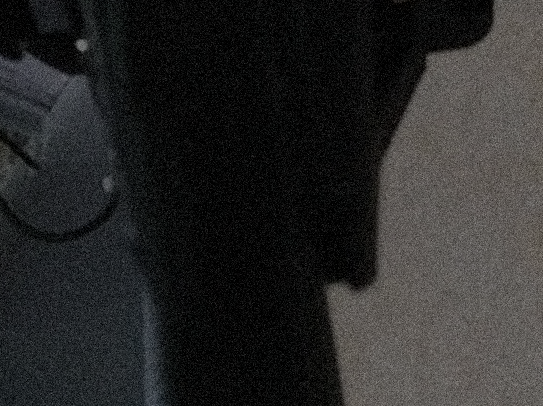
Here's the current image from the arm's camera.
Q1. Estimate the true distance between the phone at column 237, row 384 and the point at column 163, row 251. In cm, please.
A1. ~1.1 centimeters

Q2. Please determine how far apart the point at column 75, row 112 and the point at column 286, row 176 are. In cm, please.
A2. It's about 72.1 centimeters.

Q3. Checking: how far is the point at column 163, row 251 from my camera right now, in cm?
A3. Roughly 7.1 centimeters from the viewpoint.

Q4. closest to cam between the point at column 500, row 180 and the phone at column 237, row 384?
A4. The phone at column 237, row 384 is nearer the lens.

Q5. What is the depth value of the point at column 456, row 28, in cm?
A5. It's roughly 16.6 centimeters from the lens.

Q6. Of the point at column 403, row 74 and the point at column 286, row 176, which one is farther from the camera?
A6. The point at column 403, row 74, by depth.

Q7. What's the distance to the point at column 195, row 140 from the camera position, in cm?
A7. The camera is 7.1 centimeters from the point at column 195, row 140.

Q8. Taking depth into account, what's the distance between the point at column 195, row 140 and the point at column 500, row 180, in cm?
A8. 27.0 centimeters

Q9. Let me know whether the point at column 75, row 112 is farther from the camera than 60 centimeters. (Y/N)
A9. Y.

